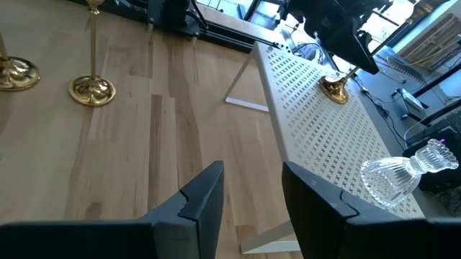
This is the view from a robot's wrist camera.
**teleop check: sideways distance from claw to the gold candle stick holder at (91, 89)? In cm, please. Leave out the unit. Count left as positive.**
24.9

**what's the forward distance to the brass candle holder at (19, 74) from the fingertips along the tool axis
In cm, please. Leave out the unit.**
25.3

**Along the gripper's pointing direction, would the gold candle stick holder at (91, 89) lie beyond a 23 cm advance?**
Yes.

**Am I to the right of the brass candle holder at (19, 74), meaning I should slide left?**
Yes.

